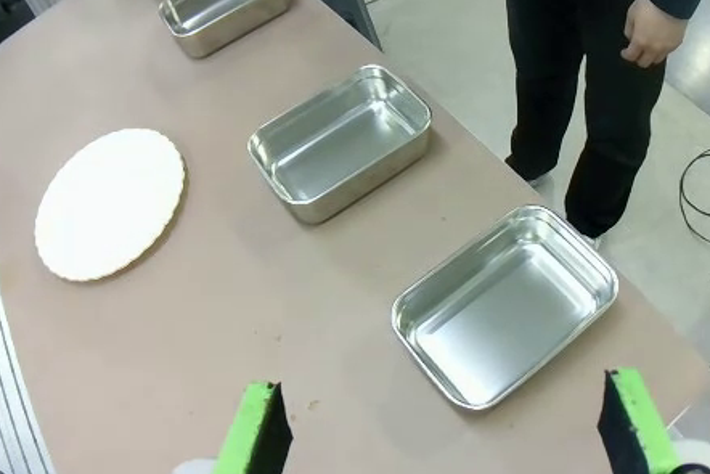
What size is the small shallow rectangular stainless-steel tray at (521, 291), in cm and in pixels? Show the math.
Physical size ~ 18.8 cm
Edge pixels: (424, 369), (583, 241)
Size in the image = sqrt((583 - 424)**2 + (369 - 241)**2) = 204 px
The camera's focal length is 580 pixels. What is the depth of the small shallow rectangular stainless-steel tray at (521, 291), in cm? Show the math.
Depth = focal length * physical size / size in the image = 580 * 18.8 / 204 = 53.5 cm
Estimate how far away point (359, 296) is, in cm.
57.2
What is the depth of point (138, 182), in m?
0.67
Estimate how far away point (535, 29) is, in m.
1.11
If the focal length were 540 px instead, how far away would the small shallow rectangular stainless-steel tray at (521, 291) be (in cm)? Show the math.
Depth = focal length * physical size / size in the image = 540 * 18.8 / 204 = 49.8 cm
